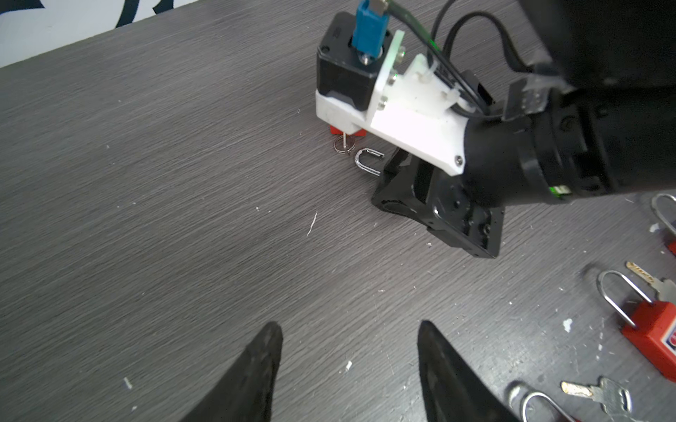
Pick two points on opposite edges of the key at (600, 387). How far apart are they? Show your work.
True size ~ 2.1 cm
Edges: (594, 400), (606, 377)
Apparent size = sqrt((606 - 594)**2 + (400 - 377)**2) = 26 px
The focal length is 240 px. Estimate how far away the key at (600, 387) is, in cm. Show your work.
Depth = focal length * true size / apparent size = 240 * 2.1 / 26 = 19.4 cm
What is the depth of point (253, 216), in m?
0.232
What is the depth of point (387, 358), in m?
0.198
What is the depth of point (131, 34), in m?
0.303
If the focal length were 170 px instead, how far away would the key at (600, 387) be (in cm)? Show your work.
Depth = focal length * true size / apparent size = 170 * 2.1 / 26 = 13.7 cm
